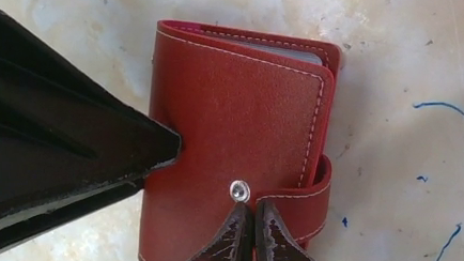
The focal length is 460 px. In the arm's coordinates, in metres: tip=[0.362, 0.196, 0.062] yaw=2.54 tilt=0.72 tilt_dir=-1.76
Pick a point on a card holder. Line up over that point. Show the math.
Card holder: pixel (243, 82)
Where the gripper would land: (271, 196)
Offset right in the picture ≈ -0.010 m
Offset up in the picture ≈ 0.039 m
Picture right, in the arm's axes = (cos(yaw), sin(yaw)) = (cos(2.54), sin(2.54)) = (-0.824, 0.566)
Picture up, in the arm's axes = (-sin(yaw), cos(yaw)) = (-0.566, -0.824)
Move = offset right × picture right + offset up × picture up = -0.010 × (-0.824, 0.566) + 0.039 × (-0.566, -0.824) = (-0.014, -0.038) m
New position = tip + move = (0.362, 0.196) + (-0.014, -0.038) = (0.348, 0.158) m
Distance to move = √((-0.014)² + (-0.038)²) = 0.040 m
Lined up already (within 0.02 m)? 0.040 ≥ 0.02, so no
